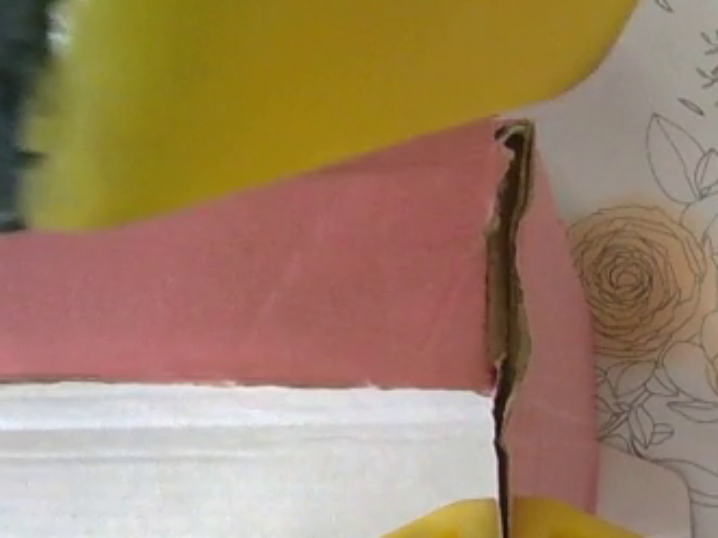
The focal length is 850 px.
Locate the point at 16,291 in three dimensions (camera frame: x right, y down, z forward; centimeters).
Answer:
(-3.4, 0.2, 9.0)

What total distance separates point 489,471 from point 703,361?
0.187 feet

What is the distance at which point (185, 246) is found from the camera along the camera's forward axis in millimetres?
88

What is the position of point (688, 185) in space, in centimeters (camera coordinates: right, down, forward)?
(8.2, -2.1, 20.2)

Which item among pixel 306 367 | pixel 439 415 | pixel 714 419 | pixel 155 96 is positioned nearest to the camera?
pixel 155 96

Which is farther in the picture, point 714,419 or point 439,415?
point 439,415

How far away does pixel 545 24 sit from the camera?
5.1 centimetres

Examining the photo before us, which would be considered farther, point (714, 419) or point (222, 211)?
point (714, 419)

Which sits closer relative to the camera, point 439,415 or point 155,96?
point 155,96

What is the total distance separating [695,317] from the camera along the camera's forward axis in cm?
19.4

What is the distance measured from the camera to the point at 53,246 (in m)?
0.091

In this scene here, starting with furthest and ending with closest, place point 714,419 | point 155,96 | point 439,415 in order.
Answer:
1. point 439,415
2. point 714,419
3. point 155,96

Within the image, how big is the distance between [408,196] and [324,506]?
14.3 centimetres

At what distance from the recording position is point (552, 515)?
3.35 inches

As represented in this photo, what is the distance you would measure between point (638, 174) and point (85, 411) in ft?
0.517

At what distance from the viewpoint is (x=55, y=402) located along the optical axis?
9.54 inches

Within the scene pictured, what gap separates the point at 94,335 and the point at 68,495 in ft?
0.529

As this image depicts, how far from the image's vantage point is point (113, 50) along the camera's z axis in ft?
0.127

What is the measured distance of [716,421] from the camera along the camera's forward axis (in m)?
0.187

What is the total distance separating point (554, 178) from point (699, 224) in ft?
0.126

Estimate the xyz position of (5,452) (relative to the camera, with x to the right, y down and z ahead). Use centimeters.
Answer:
(-9.2, 4.8, 24.3)

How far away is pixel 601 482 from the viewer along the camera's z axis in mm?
192
